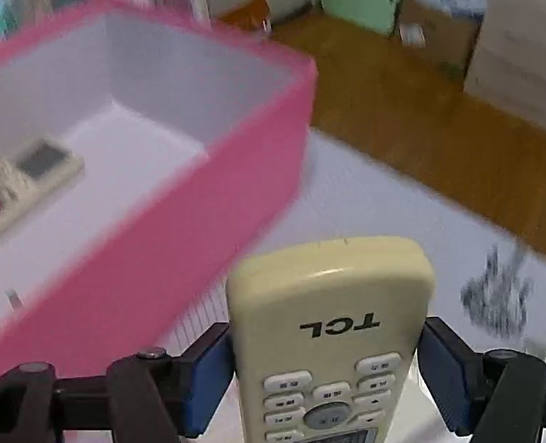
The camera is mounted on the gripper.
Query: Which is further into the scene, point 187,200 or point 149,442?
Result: point 187,200
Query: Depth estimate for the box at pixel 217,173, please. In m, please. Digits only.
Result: 0.275
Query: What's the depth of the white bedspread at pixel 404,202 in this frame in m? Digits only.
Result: 0.409
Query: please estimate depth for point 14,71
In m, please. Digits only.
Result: 0.357
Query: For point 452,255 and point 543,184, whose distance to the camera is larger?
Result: point 543,184
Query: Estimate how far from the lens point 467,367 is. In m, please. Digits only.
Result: 0.098
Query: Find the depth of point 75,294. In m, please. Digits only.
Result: 0.218
